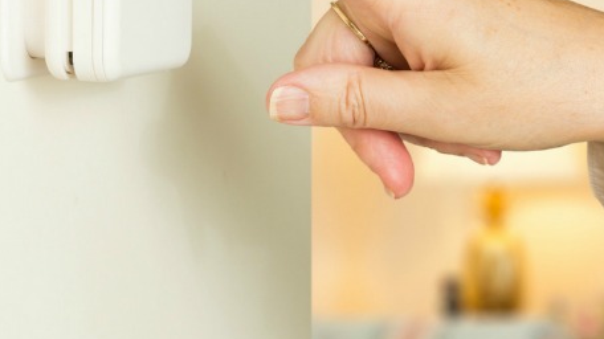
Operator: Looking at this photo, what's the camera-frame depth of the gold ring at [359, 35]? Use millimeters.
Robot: 557
